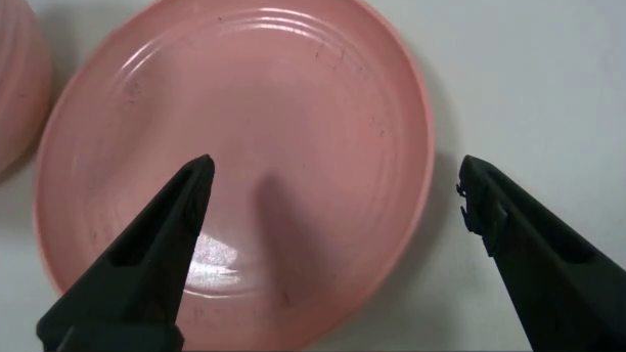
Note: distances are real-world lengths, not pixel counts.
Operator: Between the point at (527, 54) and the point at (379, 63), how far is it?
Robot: Roughly 6.2 cm.
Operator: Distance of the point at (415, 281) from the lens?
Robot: Somewhere near 12.5 cm.
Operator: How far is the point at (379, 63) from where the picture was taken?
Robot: 15.0 cm or so.
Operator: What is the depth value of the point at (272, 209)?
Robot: I'd estimate 14.3 cm.
